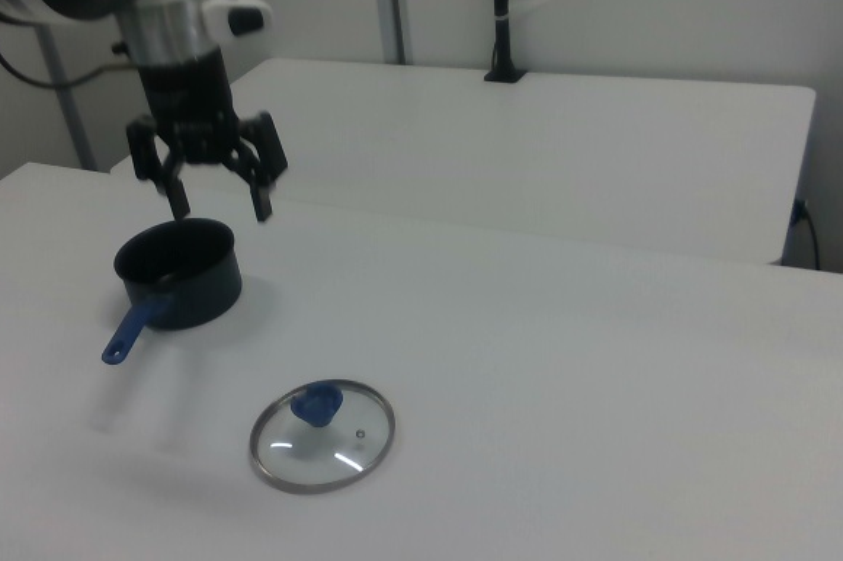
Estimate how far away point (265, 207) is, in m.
0.837
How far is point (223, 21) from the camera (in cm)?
75.8
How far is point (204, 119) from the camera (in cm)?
80.1
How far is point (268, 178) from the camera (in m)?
0.811
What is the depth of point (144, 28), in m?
0.732
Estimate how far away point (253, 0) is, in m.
0.773
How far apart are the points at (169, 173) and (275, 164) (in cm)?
11.0
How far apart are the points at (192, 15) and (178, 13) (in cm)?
1.3
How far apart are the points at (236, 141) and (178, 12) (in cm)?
13.7
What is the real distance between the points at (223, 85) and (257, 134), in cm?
5.4
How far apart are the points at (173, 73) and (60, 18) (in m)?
0.117
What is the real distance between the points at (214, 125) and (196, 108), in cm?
3.0
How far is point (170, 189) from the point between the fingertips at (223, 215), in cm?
5.6
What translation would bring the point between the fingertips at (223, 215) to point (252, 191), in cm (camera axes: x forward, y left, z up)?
-4.1, -3.4, 2.1
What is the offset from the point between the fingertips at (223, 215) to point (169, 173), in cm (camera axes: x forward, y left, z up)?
-2.2, 4.8, 3.9
